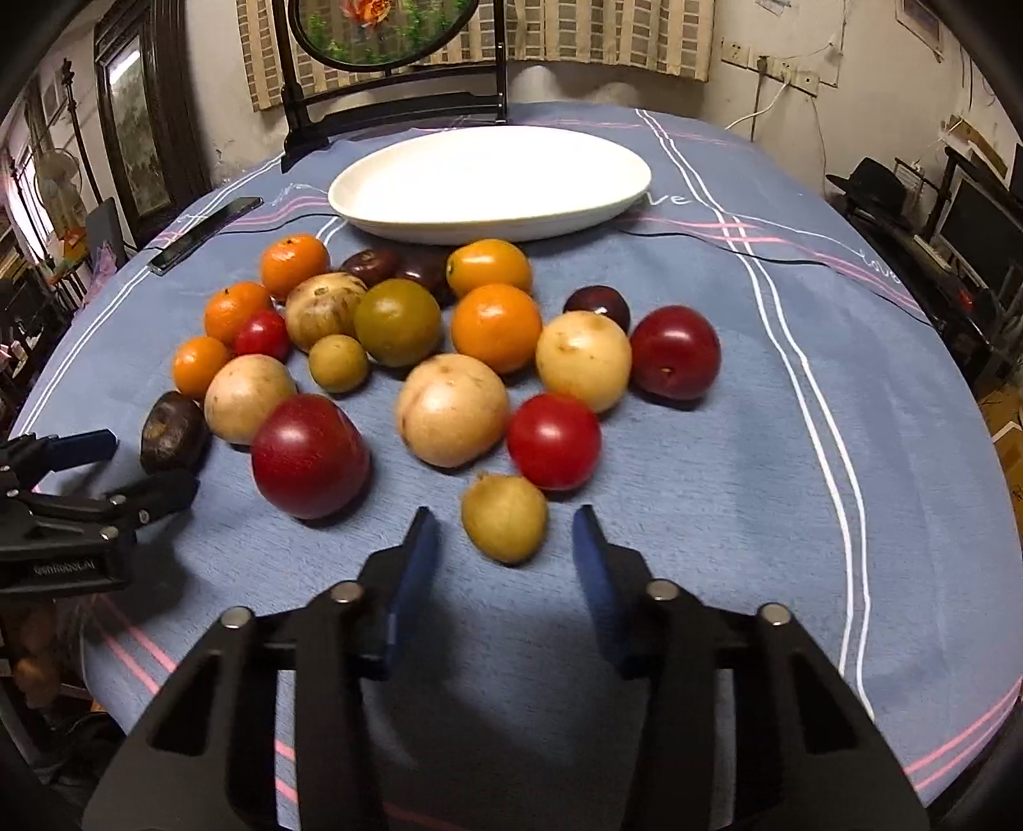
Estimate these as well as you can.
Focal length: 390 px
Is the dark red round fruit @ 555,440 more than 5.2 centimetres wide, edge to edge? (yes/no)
no
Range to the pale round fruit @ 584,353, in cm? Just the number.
12.9
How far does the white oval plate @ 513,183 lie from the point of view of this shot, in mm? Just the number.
290
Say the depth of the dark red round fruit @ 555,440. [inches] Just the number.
4.6
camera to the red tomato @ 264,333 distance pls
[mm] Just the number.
163
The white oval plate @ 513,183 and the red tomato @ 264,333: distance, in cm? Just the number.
23.6
